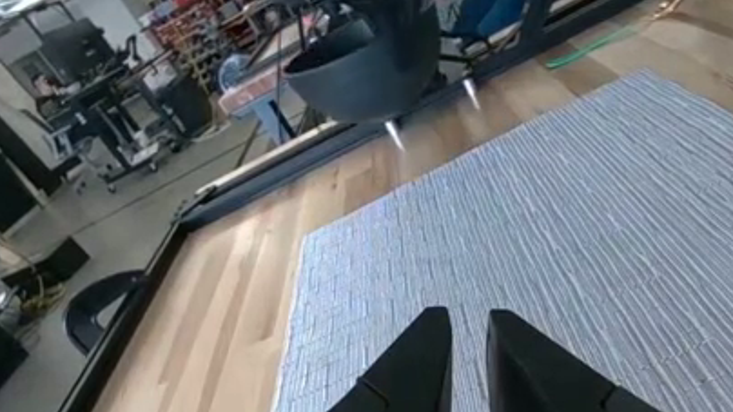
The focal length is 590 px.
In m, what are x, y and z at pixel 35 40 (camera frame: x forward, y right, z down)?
(4.537, -2.376, -1.185)

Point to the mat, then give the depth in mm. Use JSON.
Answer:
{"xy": [657, 251], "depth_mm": 320}

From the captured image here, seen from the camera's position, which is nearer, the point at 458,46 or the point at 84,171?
the point at 458,46

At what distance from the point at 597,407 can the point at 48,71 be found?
5.178m

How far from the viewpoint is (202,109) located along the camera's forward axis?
189.26 inches

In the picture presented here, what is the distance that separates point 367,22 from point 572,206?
198 millimetres

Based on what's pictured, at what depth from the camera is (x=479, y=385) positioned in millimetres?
308

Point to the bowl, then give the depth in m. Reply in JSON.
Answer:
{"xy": [361, 73], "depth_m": 0.463}

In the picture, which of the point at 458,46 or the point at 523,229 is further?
the point at 458,46

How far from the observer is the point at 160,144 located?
4.725 meters

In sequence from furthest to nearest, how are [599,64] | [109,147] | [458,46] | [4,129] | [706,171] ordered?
[109,147]
[4,129]
[458,46]
[599,64]
[706,171]

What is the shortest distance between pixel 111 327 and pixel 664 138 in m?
0.554

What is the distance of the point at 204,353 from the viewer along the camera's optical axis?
511 millimetres

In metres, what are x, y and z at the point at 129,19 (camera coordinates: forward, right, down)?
(4.707, -1.777, -1.409)

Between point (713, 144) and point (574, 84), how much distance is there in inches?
8.56

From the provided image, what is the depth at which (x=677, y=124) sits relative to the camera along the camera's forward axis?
41.8 centimetres

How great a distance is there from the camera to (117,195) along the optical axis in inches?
182.09

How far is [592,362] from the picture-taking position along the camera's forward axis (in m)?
0.280

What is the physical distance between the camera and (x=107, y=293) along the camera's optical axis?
0.676m
